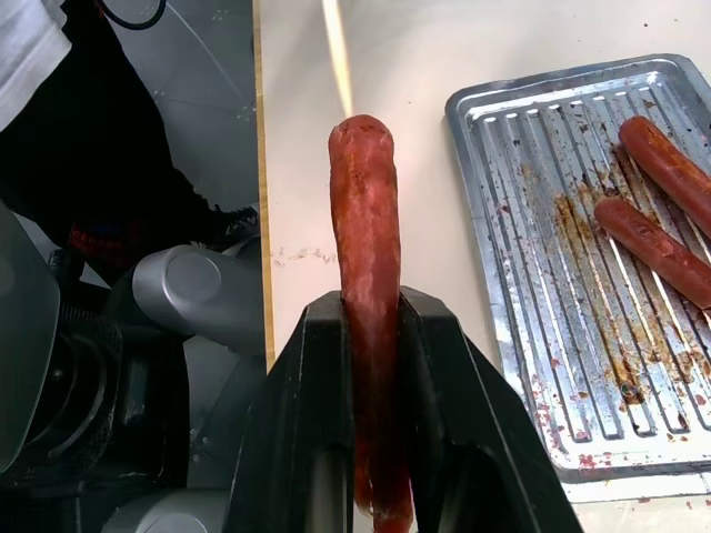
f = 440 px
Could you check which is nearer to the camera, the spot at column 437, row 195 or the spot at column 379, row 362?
The spot at column 379, row 362
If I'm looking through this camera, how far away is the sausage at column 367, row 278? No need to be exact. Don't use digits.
Nine centimetres
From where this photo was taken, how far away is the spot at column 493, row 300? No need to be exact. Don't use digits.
Twenty-one centimetres
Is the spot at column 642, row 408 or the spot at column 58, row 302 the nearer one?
The spot at column 642, row 408
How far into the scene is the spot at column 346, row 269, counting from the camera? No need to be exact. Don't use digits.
Nine centimetres
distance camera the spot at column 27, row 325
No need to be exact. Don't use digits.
Twenty-four centimetres
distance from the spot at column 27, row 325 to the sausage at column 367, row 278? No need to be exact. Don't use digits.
Twenty-four centimetres
